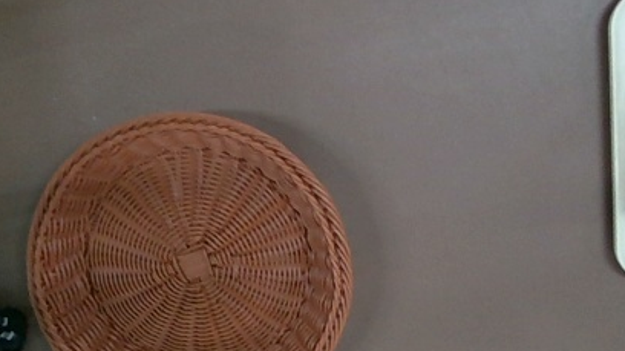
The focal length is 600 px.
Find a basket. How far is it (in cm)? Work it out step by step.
Location: (187, 264)
Edges: (28, 269), (351, 269)
Apparent size = 351 − 28 = 323 px
Actual size ≈ 29.3 cm
Distance = focal length × actual size / apparent size = 600 × 29.3 / 323 = 54.4 cm
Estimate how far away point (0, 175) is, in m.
0.584
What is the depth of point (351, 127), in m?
0.554
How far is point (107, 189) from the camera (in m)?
0.559
